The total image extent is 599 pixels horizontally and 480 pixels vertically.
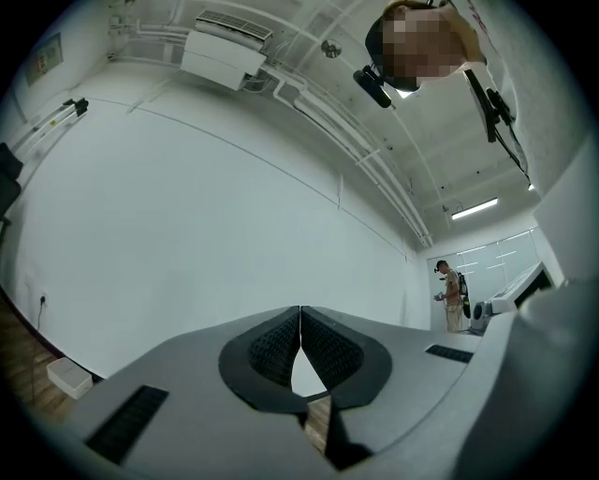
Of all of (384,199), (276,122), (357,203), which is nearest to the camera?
(276,122)

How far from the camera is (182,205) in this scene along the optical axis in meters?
0.709

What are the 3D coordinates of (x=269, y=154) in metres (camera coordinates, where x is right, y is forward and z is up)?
(-0.275, 1.207, 0.807)

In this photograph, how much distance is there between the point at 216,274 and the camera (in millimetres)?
744

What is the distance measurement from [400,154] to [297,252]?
2848 millimetres

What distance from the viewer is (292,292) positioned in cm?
99.9

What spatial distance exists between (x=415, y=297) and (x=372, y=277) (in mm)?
2231

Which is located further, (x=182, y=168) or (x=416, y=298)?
(x=416, y=298)

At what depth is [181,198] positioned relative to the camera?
0.710 metres

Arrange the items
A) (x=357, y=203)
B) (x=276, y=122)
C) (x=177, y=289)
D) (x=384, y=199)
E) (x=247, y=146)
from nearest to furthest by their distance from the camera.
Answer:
1. (x=177, y=289)
2. (x=247, y=146)
3. (x=276, y=122)
4. (x=357, y=203)
5. (x=384, y=199)

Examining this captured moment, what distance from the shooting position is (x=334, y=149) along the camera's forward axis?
198.2cm

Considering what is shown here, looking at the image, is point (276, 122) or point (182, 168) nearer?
point (182, 168)

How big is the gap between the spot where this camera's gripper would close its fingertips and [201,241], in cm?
85.1

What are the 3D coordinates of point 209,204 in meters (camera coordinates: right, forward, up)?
(-0.570, 0.807, 0.222)

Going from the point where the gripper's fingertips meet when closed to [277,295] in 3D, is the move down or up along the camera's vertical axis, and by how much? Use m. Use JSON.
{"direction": "down", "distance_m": 0.336}

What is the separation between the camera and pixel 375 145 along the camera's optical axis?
4.745 feet

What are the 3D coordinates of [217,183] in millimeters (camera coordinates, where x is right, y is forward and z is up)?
(-560, 870, 391)

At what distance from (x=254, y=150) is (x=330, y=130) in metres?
0.854

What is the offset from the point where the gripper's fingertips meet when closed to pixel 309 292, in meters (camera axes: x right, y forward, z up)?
(0.081, 0.973, -0.367)

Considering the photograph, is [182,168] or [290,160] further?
[290,160]

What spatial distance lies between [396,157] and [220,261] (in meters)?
3.306

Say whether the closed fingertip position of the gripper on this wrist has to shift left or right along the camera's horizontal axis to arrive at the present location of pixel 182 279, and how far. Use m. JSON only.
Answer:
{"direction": "left", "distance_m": 0.639}

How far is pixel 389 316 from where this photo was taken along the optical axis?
1764 mm

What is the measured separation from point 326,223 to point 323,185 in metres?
0.484

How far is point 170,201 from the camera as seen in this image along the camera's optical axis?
0.669 m

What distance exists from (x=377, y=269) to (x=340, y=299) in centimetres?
91.1

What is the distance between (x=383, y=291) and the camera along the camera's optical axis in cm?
177.4
